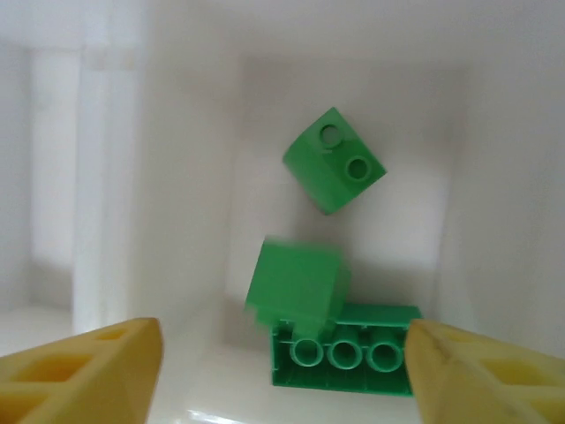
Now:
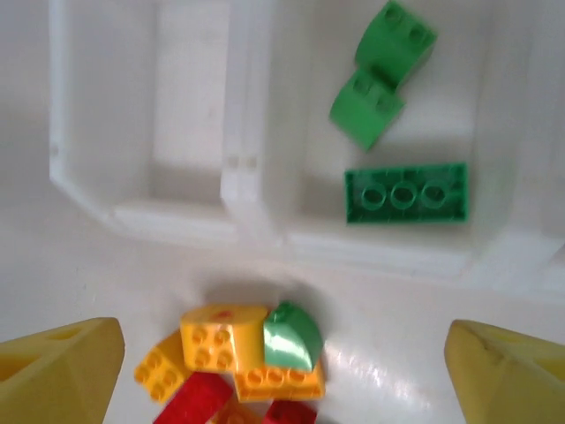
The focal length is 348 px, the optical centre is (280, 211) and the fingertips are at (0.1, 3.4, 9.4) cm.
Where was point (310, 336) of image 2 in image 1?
out of view
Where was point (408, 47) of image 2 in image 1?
[349, 179]
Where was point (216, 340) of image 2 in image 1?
out of view
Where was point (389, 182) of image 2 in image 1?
[328, 334]
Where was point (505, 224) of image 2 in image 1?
out of view
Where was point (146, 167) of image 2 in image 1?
[25, 264]
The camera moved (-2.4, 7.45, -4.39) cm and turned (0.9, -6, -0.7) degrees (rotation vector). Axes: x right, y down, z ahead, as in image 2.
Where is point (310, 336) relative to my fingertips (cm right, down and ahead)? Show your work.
Same point in image 1: out of view, so can't triangulate
Estimated depth ≈ 22.6 cm
Right of the camera = (x - centre x) × depth / focal length = (310 - 280) × 22.6 / 348 = 1.9 cm
Down from the camera = (y - centre y) × depth / focal length = (336 - 211) × 22.6 / 348 = 8.1 cm
From the fingertips = (right, down, depth) - fingertips = (1.9, 8.1, 22.6) - (0.1, 3.4, 9.4) = (1.8, 4.7, 13.2) cm
Would the fingertips close on that exact spot? no
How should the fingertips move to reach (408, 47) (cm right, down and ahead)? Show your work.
Same point in image 1: (349, 179)
Lens distortion: small
Corrected for the turn = (349, 179) rotated by (-0.9, 6, 0.7) degrees = (388, 185)
Shift in y = 185 - 47 = 138 px
Pixels from centre = 185 - 211 = -26 px
Depth = (focal length × move down - pixels from centre × move ahead) / shift = (348 × 7.45 - (-26) × (-4.39)) / 138 = (2592.6 - 114.14) / 138 = 2478.46 / 138 = 18.0 cm
Right of the camera = (x - centre x) × depth / focal length = (408 - 280) × 18.0 / 348 = 6.6 cm
Down from the camera = (y - centre y) × depth / focal length = (47 - 211) × 18.0 / 348 = -8.5 cm
From the fingertips = (right, down, depth) - fingertips = (6.6, -8.5, 18.0) - (0.1, 3.4, 9.4) = (6.5, -11.9, 8.6) cm
Would the fingertips close on that exact spot? no
